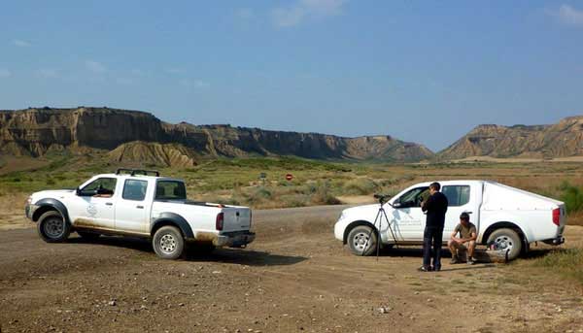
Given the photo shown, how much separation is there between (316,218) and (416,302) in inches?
558

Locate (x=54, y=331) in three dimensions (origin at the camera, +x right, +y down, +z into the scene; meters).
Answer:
(-2.53, 1.76, 7.14)

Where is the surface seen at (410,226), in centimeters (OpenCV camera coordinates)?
(250, 127, 1404)

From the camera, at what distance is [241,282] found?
35.6ft

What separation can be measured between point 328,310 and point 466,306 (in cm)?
196

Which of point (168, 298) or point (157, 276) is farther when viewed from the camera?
point (157, 276)

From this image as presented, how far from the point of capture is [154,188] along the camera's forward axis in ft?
44.9

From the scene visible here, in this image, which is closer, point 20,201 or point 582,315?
point 582,315

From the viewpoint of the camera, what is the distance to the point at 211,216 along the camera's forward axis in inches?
504

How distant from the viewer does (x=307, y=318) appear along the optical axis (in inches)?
328

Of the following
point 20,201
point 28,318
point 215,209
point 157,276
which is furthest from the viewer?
point 20,201

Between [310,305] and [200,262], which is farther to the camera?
[200,262]

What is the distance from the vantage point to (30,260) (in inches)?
468

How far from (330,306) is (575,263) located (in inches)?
210

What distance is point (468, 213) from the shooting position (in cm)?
1359

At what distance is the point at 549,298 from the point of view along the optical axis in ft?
31.6

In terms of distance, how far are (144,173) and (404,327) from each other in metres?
8.58

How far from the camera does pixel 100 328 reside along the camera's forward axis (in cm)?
739

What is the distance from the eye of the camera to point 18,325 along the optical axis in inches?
287

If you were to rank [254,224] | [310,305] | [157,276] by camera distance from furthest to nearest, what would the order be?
[254,224]
[157,276]
[310,305]

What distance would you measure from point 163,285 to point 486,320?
4.69m

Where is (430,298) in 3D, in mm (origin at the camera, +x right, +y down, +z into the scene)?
(2046, 1939, 9805)

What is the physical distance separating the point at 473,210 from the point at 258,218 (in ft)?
35.6
